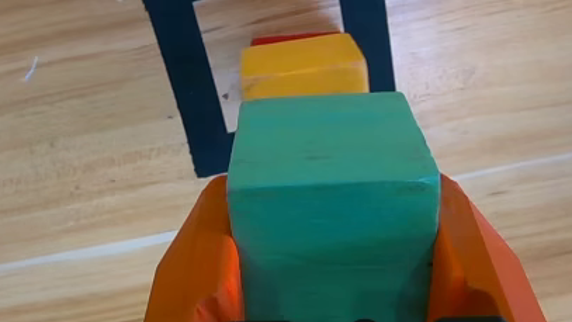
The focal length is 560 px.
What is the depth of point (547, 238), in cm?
29.8
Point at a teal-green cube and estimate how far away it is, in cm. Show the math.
Location: (333, 175)
Edge pixels: (230, 217), (438, 207)
Size in the image = √((438 − 230)² + (217 − 207)²) = 208 px
Actual size ≈ 4.5 cm
Distance = focal length × actual size ÷ size in the image = 560 × 4.5 ÷ 208 = 12.1 cm
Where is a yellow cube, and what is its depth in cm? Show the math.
Location: (321, 65)
Edge pixels: (240, 70), (365, 62)
Size in the image = √((365 − 240)² + (70 − 62)²) = 125 px
Actual size ≈ 4.1 cm
Distance = focal length × actual size ÷ size in the image = 560 × 4.1 ÷ 125 = 18.4 cm
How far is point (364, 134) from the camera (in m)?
0.131
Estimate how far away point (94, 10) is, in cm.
23.7
